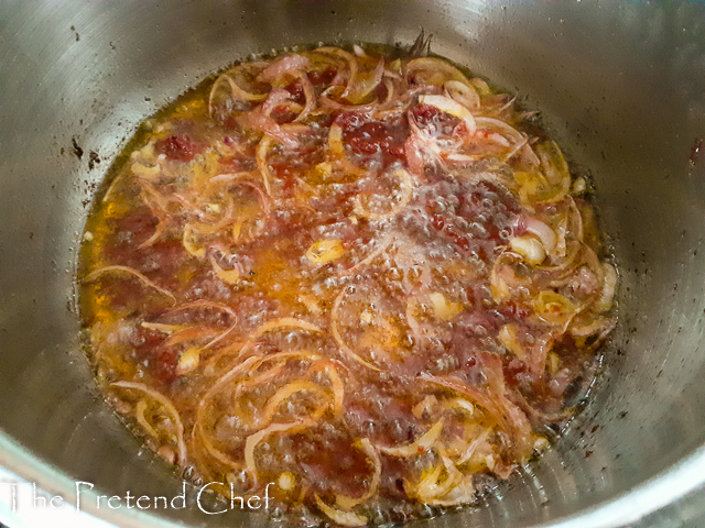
[request] The browned onion strip seen at (491, 407) — real length?
a) 373 mm
b) 188 mm
c) 48 mm
d) 95 mm
[reply] c
[request] How far away does the translucent onion slice seen at (130, 272) sit from the point where this was shot?
a) 371 mm
b) 260 mm
[reply] b
